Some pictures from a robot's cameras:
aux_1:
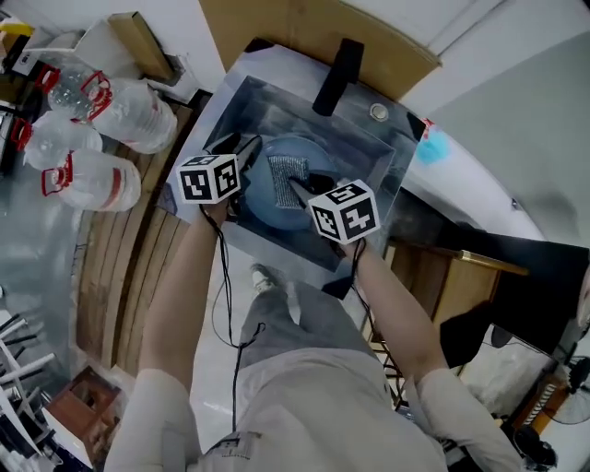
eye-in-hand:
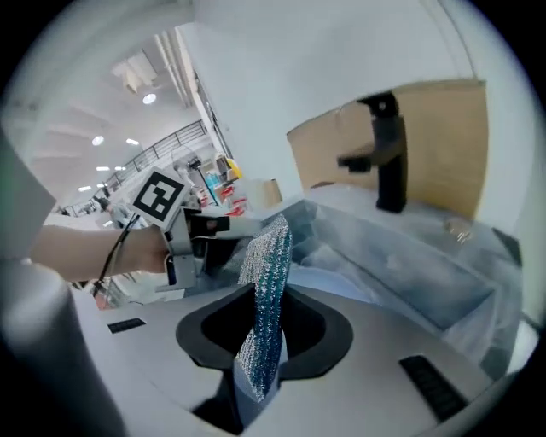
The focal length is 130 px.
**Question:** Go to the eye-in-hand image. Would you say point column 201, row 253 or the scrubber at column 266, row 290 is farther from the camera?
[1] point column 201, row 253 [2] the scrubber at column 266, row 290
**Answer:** 1

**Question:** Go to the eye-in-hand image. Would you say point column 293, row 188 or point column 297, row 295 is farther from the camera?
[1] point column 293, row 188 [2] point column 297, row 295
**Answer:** 1

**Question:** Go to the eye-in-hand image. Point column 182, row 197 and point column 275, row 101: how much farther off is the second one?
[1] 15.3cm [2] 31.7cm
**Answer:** 2

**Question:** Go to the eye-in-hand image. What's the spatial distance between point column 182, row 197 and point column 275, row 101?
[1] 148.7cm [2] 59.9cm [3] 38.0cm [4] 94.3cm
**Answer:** 2

